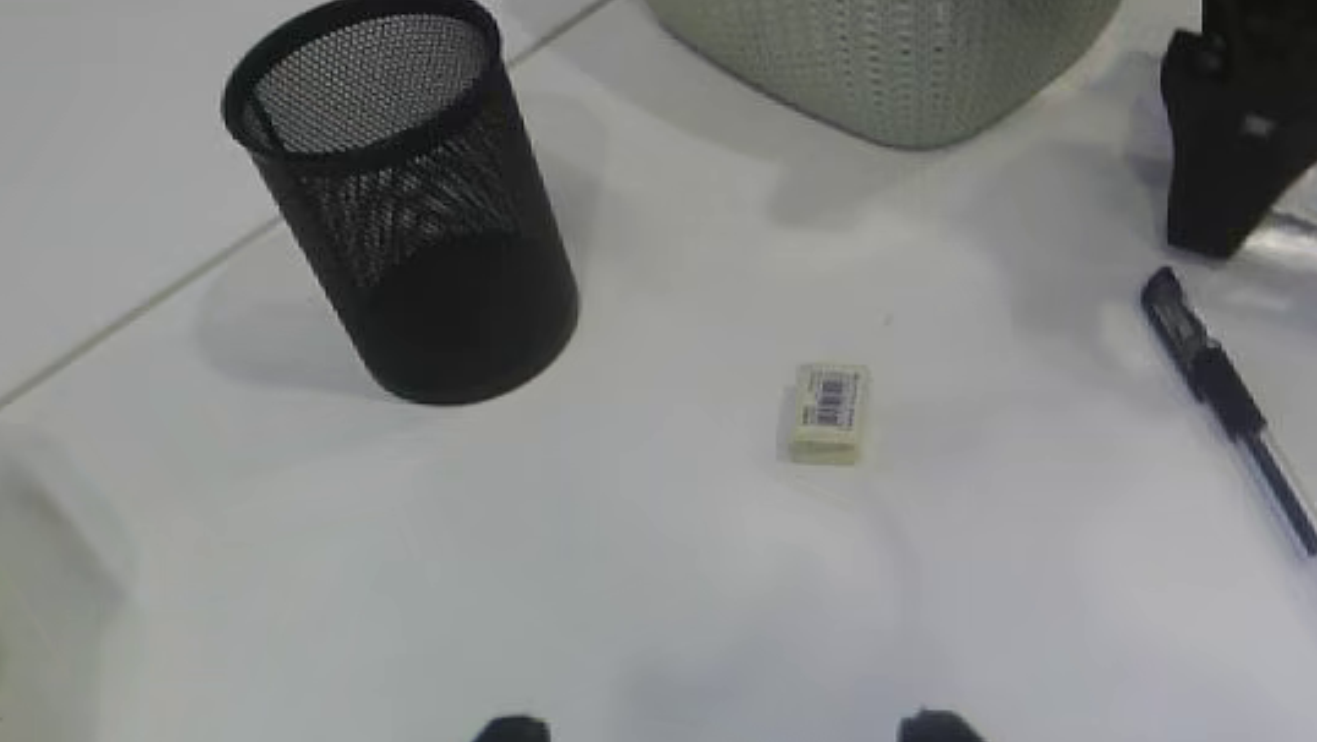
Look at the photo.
Looking at this image, is the pen holder at [402, 192] narrow enough for a gripper whose fingers open to 7 inches?
[a] Yes
[b] No
[a]

Consider the pen holder at [402, 192]. Is the eraser to its right or its left in the image?
[a] right
[b] left
[a]

Regarding the picture, is the pen holder at [402, 192] down or up from the eraser?
[a] up
[b] down
[a]

